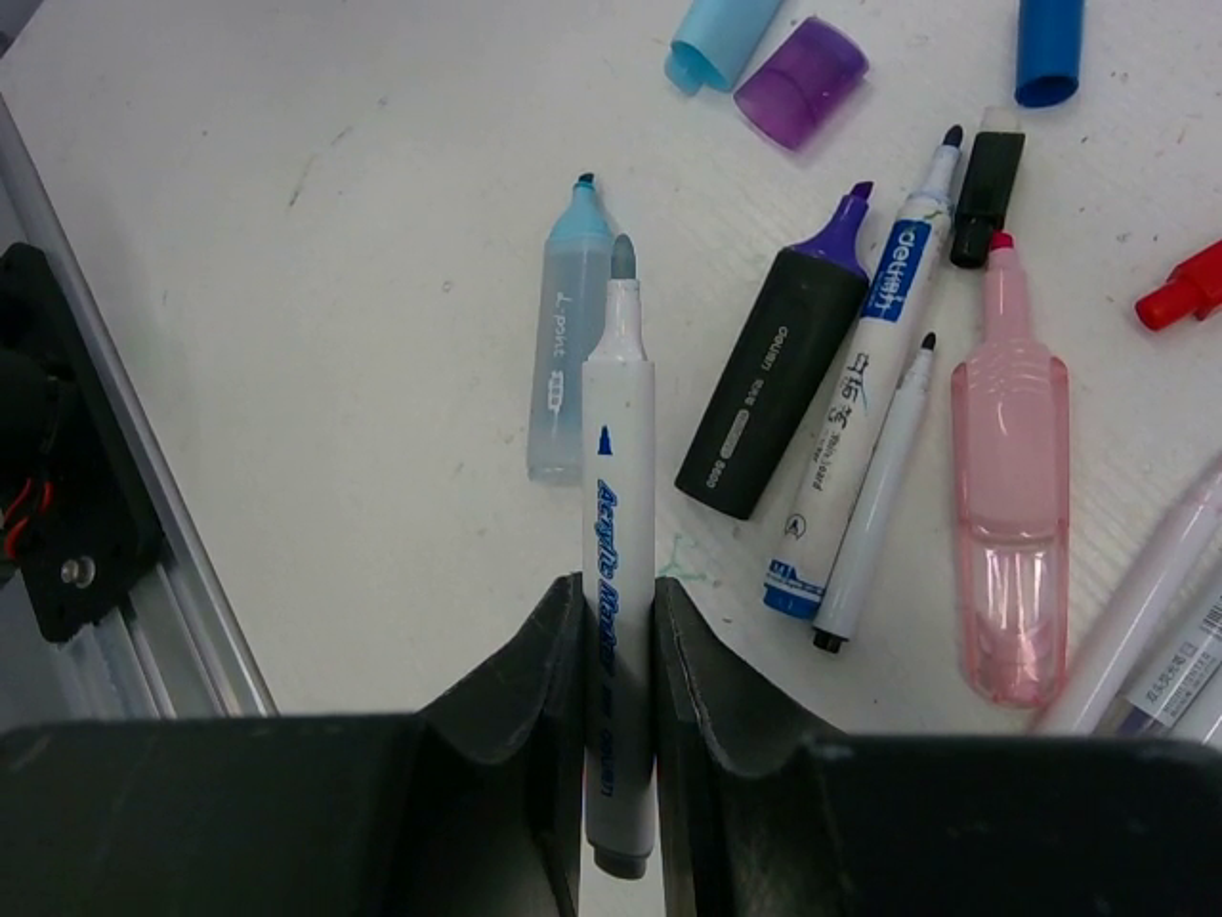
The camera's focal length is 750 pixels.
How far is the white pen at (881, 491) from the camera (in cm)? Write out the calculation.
True size ≈ 8.8 cm
Opposite edges: (827, 651), (935, 334)
Apparent size = √((935 - 827)² + (651 - 334)²) = 335 px
Depth = focal length · true size / apparent size = 750 · 8.8 / 335 = 19.7 cm
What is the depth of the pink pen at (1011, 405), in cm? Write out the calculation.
True size ≈ 11.6 cm
Opposite edges: (1011, 237), (1011, 703)
Apparent size = 703 - 237 = 466 px
Depth = focal length · true size / apparent size = 750 · 11.6 / 466 = 18.7 cm
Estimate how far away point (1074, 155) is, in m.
0.195
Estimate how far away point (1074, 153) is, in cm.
19.5
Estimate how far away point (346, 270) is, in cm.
29.3
